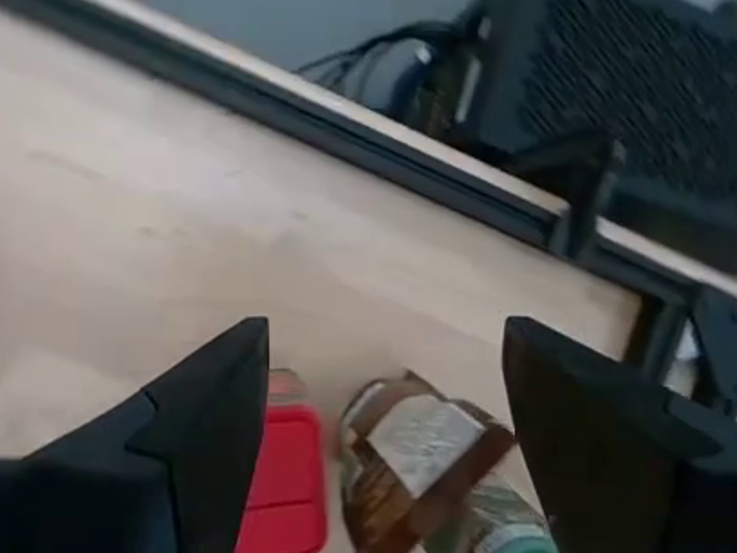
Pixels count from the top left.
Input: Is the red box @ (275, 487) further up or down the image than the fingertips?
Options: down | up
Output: down
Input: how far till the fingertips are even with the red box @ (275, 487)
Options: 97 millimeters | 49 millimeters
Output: 97 millimeters
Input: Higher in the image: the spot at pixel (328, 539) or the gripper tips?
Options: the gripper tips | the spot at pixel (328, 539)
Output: the gripper tips
